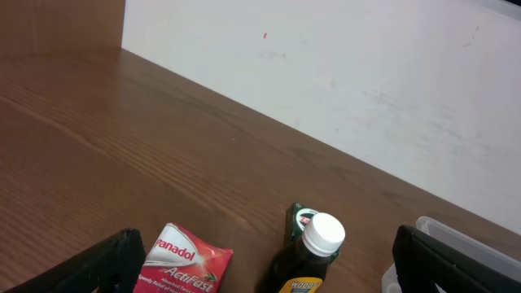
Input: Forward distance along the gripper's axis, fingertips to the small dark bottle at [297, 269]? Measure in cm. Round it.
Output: 8 cm
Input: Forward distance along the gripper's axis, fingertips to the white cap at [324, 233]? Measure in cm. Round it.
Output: 8 cm
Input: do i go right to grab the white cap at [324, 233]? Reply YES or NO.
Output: YES
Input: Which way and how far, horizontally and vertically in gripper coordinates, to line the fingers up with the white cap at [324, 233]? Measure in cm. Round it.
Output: right by 5 cm, down by 8 cm
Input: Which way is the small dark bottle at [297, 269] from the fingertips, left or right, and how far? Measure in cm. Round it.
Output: right by 3 cm
